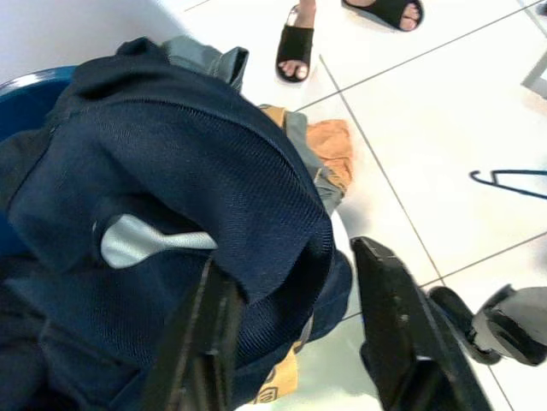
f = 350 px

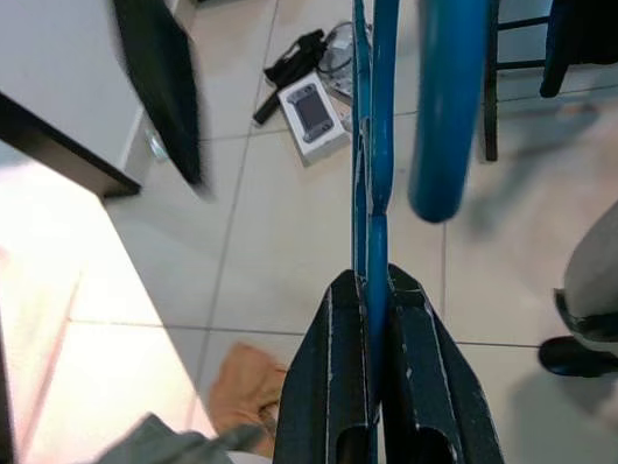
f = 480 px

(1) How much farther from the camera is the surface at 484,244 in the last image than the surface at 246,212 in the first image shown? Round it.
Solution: 82 cm
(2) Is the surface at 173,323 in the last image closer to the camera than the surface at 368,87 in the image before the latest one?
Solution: nope
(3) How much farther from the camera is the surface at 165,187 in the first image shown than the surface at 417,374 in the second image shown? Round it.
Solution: 5 cm
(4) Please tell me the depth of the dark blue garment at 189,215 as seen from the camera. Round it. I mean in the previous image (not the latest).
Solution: 12 cm
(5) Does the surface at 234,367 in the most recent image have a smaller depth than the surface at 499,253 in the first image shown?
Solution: nope
